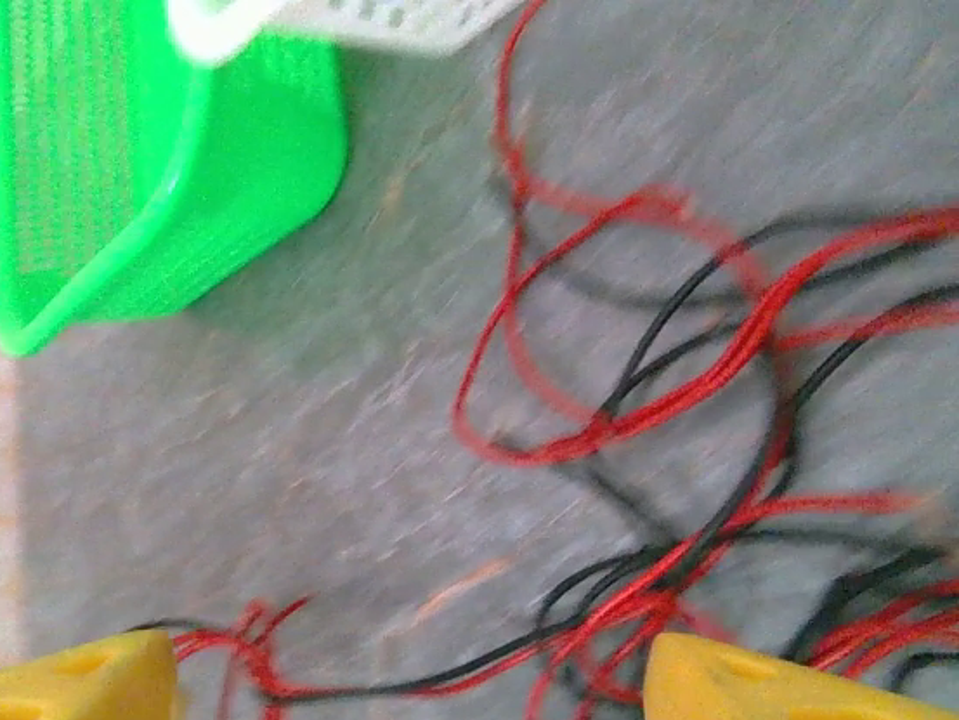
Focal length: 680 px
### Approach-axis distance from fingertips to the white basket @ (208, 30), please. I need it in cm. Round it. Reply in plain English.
The forward offset of the white basket @ (208, 30) from the gripper's fingertips along the gripper's pointing direction is 17 cm.

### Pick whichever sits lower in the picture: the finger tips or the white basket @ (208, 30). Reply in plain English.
In the picture, the finger tips appear lower than the white basket @ (208, 30).

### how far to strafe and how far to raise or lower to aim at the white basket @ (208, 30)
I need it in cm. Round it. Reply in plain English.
Depth aside, aligning with the white basket @ (208, 30) needs a move of 6 cm to the left and 9 cm up.

